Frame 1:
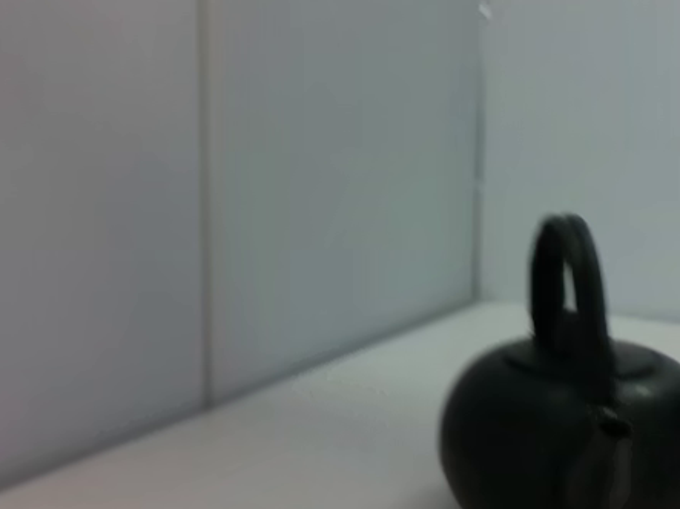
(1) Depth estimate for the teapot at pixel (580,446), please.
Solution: Somewhere near 38.9cm.
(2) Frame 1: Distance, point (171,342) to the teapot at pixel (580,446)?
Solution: About 30.8cm, straight-line.
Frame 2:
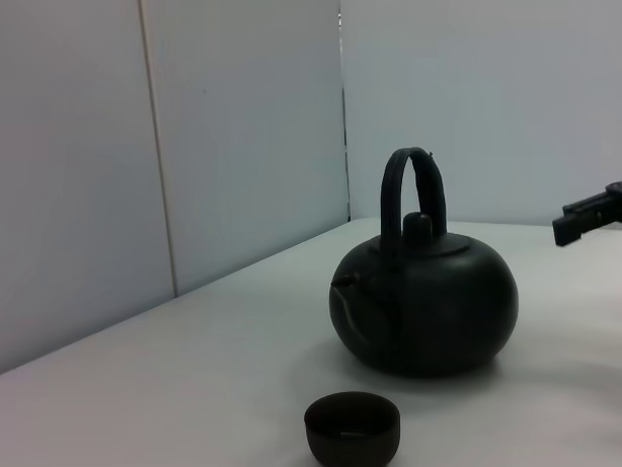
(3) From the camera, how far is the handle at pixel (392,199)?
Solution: I'd estimate 40.2cm.
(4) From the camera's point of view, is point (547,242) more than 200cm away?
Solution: no
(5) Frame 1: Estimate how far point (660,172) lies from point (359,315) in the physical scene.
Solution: It comes to 31.6cm.
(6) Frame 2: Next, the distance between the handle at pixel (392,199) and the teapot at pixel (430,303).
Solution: The distance is about 7.1cm.
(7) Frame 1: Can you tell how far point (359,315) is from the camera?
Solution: It's roughly 77.7cm from the lens.
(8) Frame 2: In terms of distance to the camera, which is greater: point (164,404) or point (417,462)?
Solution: Point (164,404) lies farther out.
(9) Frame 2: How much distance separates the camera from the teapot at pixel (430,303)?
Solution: That's 39.5cm.
